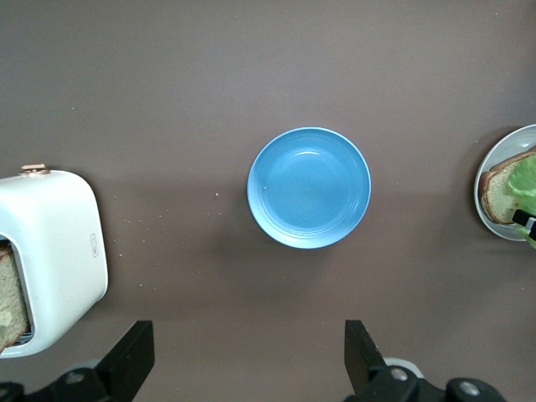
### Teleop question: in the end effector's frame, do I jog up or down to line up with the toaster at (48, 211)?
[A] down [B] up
B

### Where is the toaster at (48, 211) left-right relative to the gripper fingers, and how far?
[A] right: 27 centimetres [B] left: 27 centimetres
B

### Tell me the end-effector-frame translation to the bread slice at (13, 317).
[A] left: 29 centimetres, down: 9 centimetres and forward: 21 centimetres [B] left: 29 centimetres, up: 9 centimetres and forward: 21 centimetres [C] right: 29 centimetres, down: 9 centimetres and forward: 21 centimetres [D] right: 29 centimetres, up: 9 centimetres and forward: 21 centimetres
A

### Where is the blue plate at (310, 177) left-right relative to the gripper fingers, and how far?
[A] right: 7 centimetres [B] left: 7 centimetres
A

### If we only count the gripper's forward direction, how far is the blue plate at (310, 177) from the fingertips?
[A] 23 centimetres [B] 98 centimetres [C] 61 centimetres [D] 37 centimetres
D

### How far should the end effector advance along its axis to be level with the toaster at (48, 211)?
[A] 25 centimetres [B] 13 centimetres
A

